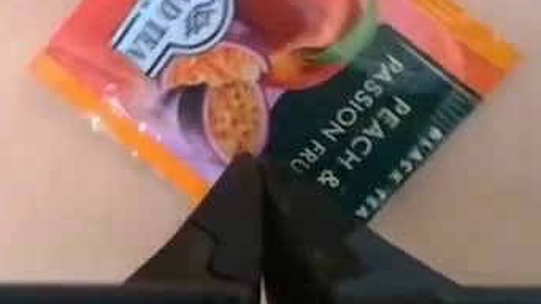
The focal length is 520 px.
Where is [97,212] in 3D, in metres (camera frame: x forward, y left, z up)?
(0.118, 0.040, -0.014)

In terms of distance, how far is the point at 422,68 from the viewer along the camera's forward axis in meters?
0.109

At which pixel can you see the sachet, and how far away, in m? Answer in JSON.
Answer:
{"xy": [214, 154], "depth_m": 0.113}

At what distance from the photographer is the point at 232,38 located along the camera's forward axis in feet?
0.352

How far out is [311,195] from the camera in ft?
0.285

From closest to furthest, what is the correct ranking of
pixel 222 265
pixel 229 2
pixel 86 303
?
pixel 86 303 < pixel 222 265 < pixel 229 2

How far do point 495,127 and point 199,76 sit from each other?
63mm

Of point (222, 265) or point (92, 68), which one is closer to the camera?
point (222, 265)

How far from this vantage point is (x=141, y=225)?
0.389 feet

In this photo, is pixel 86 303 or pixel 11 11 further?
pixel 11 11

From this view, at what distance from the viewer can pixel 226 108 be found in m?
0.110

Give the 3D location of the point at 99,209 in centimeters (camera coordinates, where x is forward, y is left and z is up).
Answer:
(11.8, 4.0, -1.3)

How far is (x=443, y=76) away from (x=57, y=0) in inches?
3.34

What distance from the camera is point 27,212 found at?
11.8cm

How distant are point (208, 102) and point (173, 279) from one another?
56mm

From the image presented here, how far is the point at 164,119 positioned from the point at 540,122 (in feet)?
0.257

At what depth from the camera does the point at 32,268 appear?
0.398 feet

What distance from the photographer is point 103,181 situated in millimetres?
116
